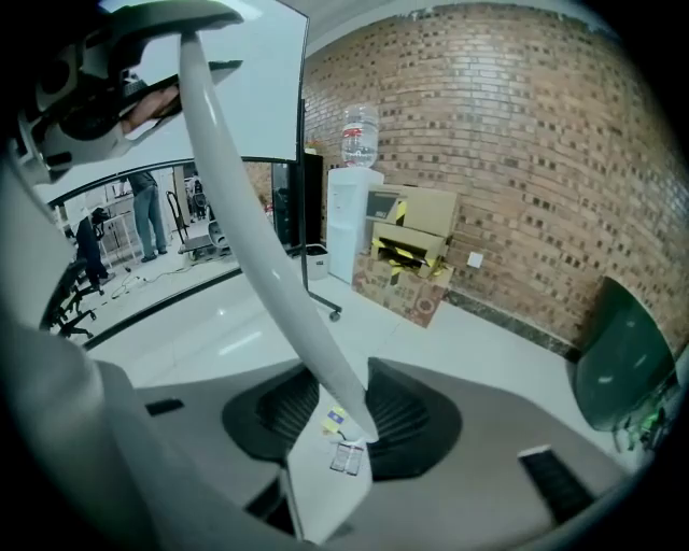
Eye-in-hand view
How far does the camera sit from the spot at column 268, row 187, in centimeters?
I'd estimate 233.0 cm.
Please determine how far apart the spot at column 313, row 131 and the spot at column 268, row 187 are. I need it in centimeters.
Straight line: 130.1 cm.
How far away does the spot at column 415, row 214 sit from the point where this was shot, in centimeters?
80.5 cm or so.
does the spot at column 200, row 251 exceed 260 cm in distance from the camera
No
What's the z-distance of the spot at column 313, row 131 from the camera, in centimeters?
Maybe 139.5 cm.
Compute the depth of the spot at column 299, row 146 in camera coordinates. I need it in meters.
About 0.626 m.
